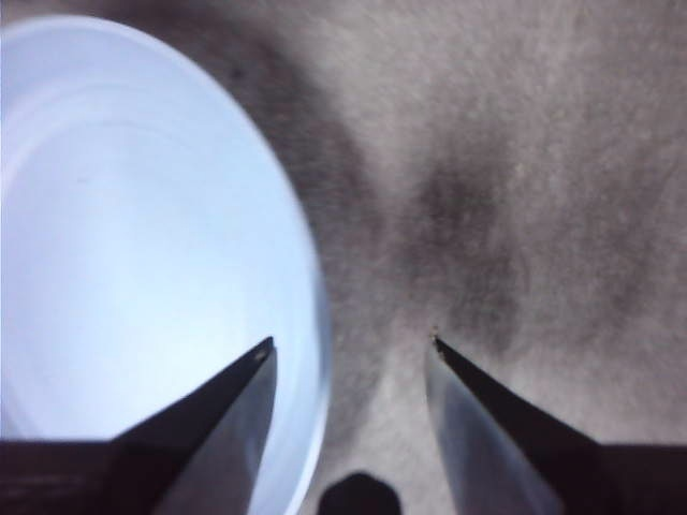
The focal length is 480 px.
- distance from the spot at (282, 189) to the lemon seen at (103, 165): lemon not found
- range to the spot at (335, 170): 15.2 cm
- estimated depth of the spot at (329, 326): 15.6 cm
